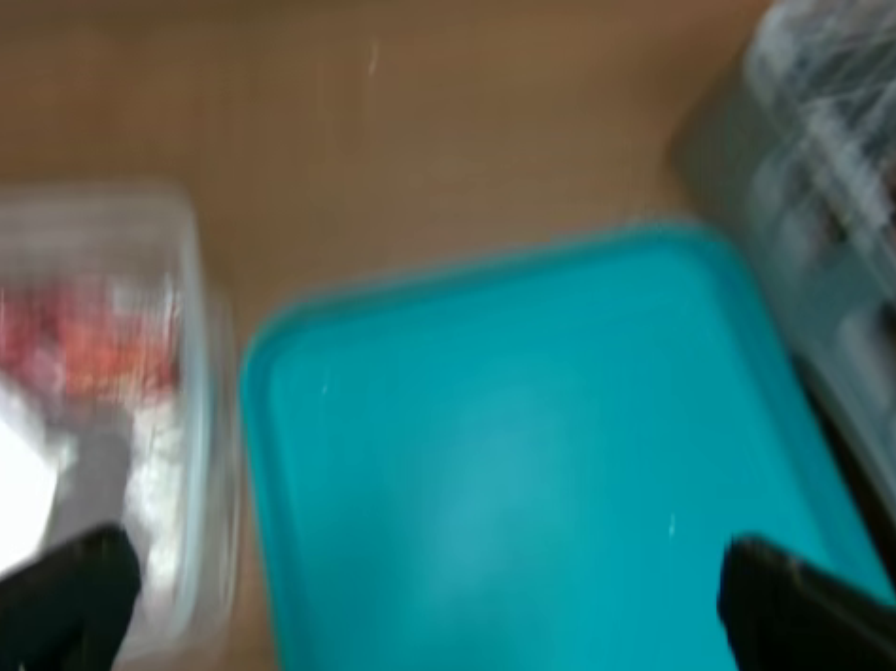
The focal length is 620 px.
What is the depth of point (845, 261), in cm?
30.5
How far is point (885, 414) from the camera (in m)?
0.305
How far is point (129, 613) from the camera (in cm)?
9.6
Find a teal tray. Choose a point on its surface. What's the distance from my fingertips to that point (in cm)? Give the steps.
Where the fingertips would meet: pixel (424, 559), depth ≈ 9.5 cm
Teal tray: pixel (532, 422), depth ≈ 34.6 cm
Ahead = object depth − fingertip depth = 34.6 − 9.5 = 25.1 cm
Right of the fingertips ≈ 5.8 cm
Down from the fingertips ≈ 1.1 cm
Total distance = √(ahead² + right² + down²) = √(25.1² + 5.8² + 1.1²) = 25.8 cm
